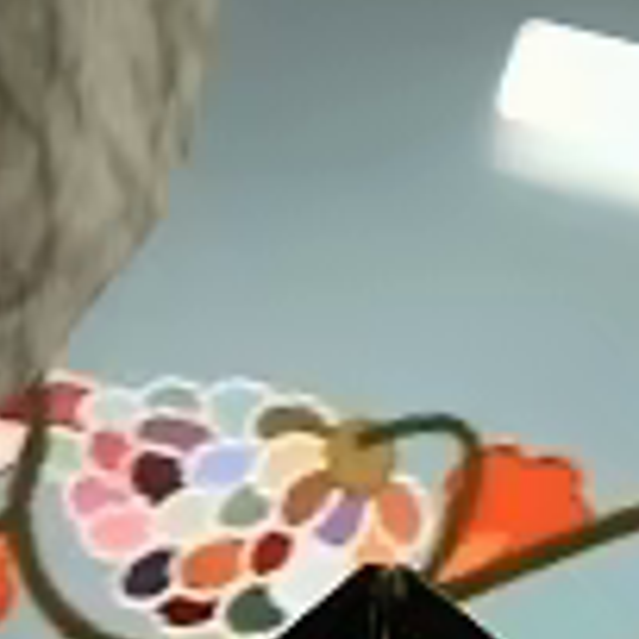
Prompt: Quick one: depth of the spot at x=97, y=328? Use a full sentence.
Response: Judging by eye, the spot at x=97, y=328 is 0.412 m from the camera.

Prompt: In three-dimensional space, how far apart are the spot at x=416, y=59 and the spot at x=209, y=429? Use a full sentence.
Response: Measured in 3D, the distance from the spot at x=416, y=59 to the spot at x=209, y=429 is 0.121 m.

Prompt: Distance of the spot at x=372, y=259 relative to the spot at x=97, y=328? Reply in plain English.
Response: Straight-line distance, the spot at x=97, y=328 to the spot at x=372, y=259: 0.081 m.

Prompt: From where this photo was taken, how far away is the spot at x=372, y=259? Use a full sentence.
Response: Along the camera's viewing axis, the spot at x=372, y=259 is 0.407 m out.

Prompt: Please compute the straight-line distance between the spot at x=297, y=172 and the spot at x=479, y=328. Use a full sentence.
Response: The spot at x=297, y=172 and the spot at x=479, y=328 are 0.069 m apart.

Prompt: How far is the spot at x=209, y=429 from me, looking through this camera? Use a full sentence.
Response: Judging by eye, the spot at x=209, y=429 is 0.401 m from the camera.

